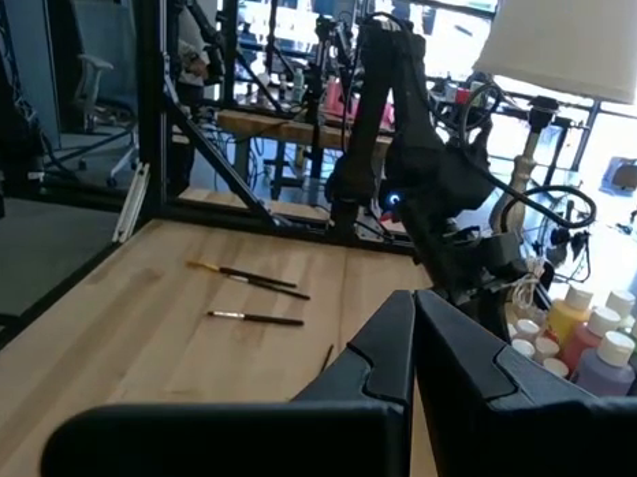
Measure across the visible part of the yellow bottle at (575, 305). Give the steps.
Real size: about 5.9 cm
Endpoints: (552, 329), (588, 292)
Size in pixels = sqrt((588 - 552)^2 + (329 - 292)^2) = 52 px
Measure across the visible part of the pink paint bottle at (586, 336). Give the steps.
Real size: about 7.6 cm
Endpoints: (563, 360), (613, 310)
Size in pixels = sqrt((613 - 563)^2 + (360 - 310)^2) = 71 px
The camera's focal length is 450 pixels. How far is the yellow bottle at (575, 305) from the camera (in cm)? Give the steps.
Distance = focal length * real size / size in pixels = 450 * 5.9 / 52 = 51.1 cm
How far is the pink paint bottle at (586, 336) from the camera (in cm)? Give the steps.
Distance = focal length * real size / size in pixels = 450 * 7.6 / 71 = 48.2 cm
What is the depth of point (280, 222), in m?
0.863
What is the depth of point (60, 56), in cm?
292.7
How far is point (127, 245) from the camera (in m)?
0.733
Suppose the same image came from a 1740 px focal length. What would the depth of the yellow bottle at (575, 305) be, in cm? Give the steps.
Distance = focal length * real size / size in pixels = 1740 * 5.9 / 52 = 197.4 cm
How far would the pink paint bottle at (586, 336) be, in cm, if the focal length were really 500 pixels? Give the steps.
Distance = focal length * real size / size in pixels = 500 * 7.6 / 71 = 53.5 cm
